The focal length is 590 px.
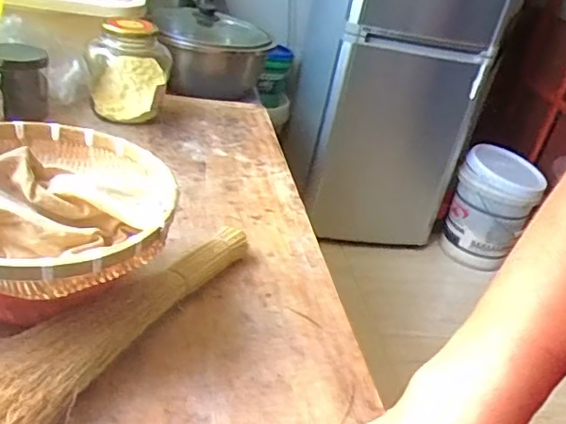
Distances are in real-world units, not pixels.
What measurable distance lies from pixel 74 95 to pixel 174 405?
649mm

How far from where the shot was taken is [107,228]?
0.492 meters

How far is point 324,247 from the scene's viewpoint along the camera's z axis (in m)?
2.248

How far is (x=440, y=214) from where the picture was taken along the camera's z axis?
2349 millimetres

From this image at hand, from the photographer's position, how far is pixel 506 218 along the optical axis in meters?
2.252

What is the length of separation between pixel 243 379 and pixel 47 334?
16.0 cm

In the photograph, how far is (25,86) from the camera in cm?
87.3

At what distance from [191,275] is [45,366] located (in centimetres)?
17.4

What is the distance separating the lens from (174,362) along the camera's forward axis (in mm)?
497

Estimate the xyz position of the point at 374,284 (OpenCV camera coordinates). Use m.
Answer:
(0.343, 0.269, 2.185)

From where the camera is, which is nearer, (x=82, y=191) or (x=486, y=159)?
(x=82, y=191)

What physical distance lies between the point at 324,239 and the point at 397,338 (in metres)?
0.531

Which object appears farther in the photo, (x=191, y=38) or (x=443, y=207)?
(x=443, y=207)

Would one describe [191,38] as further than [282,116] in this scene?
No

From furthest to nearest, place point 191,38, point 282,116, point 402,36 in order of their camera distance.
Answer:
point 282,116 → point 402,36 → point 191,38

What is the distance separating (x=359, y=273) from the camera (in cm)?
221.5

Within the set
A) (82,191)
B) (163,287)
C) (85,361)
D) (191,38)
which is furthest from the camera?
(191,38)

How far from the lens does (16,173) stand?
0.458m

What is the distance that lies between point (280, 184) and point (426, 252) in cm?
169.1

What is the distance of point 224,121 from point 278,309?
497 mm

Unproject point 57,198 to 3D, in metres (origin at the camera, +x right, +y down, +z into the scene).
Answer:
(-0.181, -0.011, 0.471)

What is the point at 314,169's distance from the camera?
2.079 meters

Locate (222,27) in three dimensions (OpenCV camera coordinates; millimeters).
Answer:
(-128, -387, 1233)
